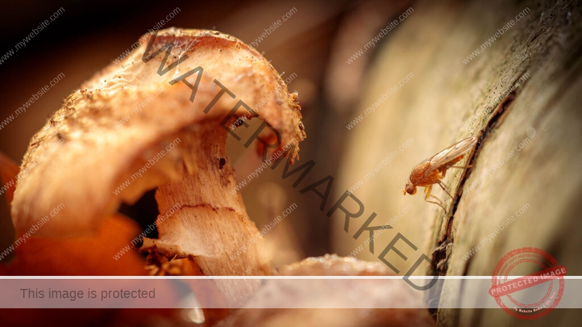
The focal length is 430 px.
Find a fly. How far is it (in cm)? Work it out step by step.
Pixel: (438, 169)
Endpoints: (405, 195), (476, 136)
Apparent size = sqrt((476 - 405)^2 + (195 - 136)^2) = 92 px
True size: about 1.0 cm
Distance from the camera = focal length * true size / apparent size = 430 * 1.0 / 92 = 4.7 cm
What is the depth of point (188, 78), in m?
0.039
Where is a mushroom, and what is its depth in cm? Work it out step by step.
Pixel: (162, 151)
Endpoints: (13, 221), (295, 95)
Apparent size = sqrt((295 - 13)^2 + (221 - 95)^2) = 309 px
True size: about 2.9 cm
Distance from the camera = focal length * true size / apparent size = 430 * 2.9 / 309 = 4.0 cm
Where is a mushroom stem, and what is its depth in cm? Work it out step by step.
Pixel: (208, 216)
Endpoints: (189, 130), (229, 300)
Apparent size = sqrt((229 - 189)^2 + (300 - 130)^2) = 175 px
True size: about 1.9 cm
Distance from the camera = focal length * true size / apparent size = 430 * 1.9 / 175 = 4.7 cm
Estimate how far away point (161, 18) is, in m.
0.058
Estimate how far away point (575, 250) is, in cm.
3.1
